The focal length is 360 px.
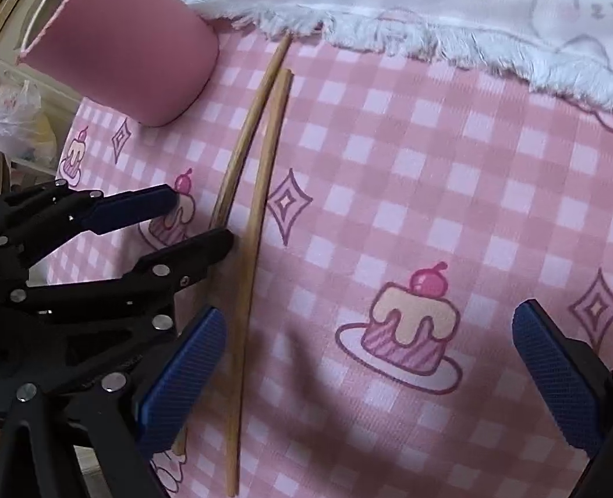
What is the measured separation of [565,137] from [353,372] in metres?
0.13

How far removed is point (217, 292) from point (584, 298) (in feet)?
0.55

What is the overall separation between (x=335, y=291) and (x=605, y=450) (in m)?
0.12

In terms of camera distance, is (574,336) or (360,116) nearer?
(574,336)

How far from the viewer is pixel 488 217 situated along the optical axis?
5.03 inches

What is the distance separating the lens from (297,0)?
0.17m

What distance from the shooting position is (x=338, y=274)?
15.3cm

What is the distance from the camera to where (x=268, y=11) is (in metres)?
0.18

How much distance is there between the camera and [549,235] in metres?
0.12

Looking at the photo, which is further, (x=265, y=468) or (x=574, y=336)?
(x=265, y=468)

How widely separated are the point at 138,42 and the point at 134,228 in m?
0.11

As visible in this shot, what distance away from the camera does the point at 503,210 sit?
12.5 cm

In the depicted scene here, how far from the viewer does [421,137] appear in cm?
14.2

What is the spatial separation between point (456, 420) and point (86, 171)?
0.990 feet

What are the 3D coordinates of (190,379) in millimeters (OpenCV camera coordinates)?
(-33, 36, 91)

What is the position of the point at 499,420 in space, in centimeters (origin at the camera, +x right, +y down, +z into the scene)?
(7.4, 7.3, 11.9)

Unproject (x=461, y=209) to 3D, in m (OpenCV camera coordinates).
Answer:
(0.061, -0.015, 0.133)

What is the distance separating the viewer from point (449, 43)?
0.14 metres

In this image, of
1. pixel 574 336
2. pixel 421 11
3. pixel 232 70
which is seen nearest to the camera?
pixel 574 336

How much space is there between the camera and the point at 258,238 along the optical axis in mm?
171

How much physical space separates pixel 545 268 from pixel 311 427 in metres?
0.12

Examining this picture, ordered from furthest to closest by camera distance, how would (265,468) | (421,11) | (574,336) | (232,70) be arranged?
(232,70) > (265,468) > (421,11) > (574,336)
